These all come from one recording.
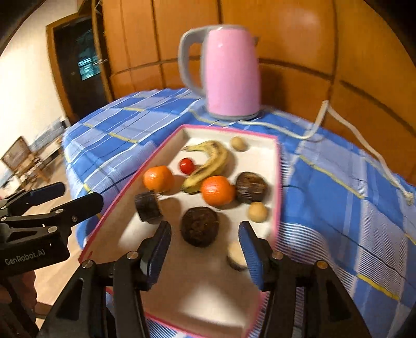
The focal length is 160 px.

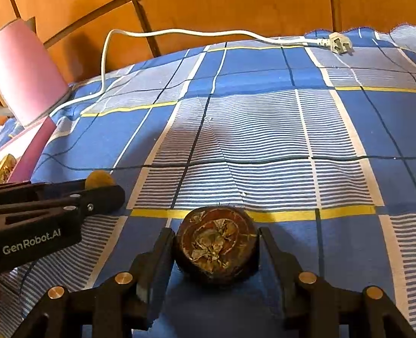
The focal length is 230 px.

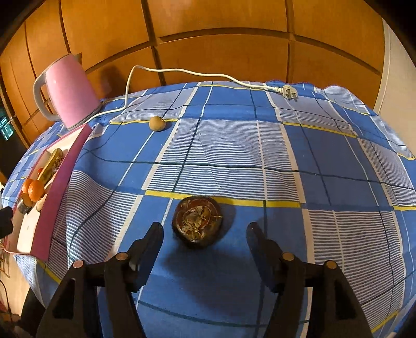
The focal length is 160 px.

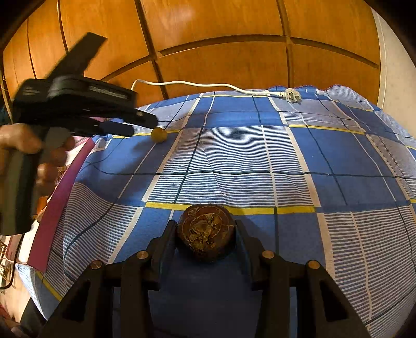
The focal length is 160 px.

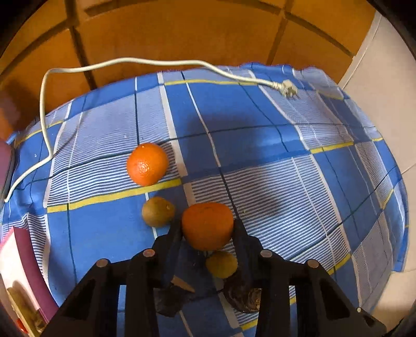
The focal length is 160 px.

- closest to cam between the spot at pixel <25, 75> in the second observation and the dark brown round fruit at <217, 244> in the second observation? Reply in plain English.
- The dark brown round fruit at <217, 244> in the second observation is nearer.
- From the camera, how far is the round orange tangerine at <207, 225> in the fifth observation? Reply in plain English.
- It's roughly 4.0 inches from the lens.
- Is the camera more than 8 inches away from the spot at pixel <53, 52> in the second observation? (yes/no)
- yes
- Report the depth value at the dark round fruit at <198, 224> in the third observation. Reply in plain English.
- The depth is 4.6 inches.
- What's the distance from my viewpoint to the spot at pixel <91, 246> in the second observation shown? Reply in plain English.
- It's 5.7 inches away.
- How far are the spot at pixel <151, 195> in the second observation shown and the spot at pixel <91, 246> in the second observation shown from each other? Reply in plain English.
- The distance is about 2.3 inches.
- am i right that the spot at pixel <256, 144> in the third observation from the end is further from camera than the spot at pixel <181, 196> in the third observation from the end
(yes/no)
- yes
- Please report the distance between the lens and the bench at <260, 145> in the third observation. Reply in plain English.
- Estimated at 7.8 inches.
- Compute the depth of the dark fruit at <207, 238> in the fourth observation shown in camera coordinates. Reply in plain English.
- It's about 3.8 inches away.
